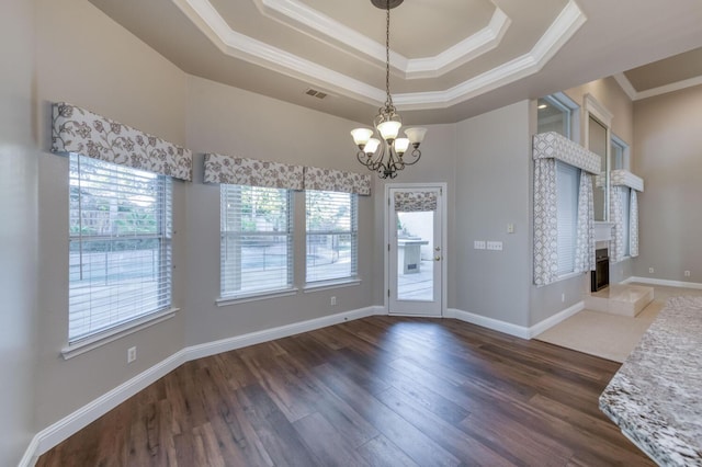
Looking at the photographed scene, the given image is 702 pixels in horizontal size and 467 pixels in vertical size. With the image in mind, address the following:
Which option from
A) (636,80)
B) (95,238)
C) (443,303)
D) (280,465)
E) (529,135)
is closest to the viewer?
(280,465)

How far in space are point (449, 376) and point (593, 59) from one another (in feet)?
11.0

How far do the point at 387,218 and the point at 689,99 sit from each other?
24.6 ft

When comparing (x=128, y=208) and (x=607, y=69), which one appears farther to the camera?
(x=607, y=69)

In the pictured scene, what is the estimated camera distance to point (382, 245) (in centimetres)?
480

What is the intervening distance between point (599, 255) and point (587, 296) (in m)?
1.12

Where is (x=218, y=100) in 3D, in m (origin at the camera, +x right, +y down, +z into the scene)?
(-1.47, -1.48, 3.36)

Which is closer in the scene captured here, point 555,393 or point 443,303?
point 555,393

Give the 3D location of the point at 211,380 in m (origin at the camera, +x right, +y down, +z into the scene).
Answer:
(-1.31, 1.38, 2.82)

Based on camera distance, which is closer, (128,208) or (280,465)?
(280,465)

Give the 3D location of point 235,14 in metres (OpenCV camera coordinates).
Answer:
(-0.99, -1.87, 2.57)

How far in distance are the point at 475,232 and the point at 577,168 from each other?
201 centimetres

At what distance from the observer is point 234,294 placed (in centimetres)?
351

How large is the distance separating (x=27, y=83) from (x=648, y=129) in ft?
34.5

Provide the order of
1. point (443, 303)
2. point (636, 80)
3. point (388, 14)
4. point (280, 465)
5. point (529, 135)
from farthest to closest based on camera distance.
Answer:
point (636, 80) → point (443, 303) → point (529, 135) → point (388, 14) → point (280, 465)

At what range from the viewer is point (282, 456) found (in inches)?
76.1

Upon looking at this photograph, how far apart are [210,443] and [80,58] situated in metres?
2.90

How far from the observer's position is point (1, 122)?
157cm

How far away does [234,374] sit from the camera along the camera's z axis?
294cm

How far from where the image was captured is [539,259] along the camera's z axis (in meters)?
3.90

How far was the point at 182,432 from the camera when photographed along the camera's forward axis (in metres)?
2.14

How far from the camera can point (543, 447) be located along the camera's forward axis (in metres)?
1.99

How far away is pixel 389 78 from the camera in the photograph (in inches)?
141
